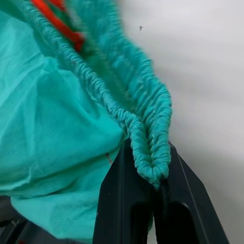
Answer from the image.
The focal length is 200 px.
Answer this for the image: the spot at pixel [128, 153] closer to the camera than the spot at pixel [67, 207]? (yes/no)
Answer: Yes.
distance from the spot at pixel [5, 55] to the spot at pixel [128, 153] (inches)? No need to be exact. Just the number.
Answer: 5
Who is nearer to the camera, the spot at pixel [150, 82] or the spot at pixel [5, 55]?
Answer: spot at pixel [150, 82]
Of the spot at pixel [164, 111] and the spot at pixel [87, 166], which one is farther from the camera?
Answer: spot at pixel [87, 166]
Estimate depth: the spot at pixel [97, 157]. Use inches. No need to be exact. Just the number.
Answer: 4
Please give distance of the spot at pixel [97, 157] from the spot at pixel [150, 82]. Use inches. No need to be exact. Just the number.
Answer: 2
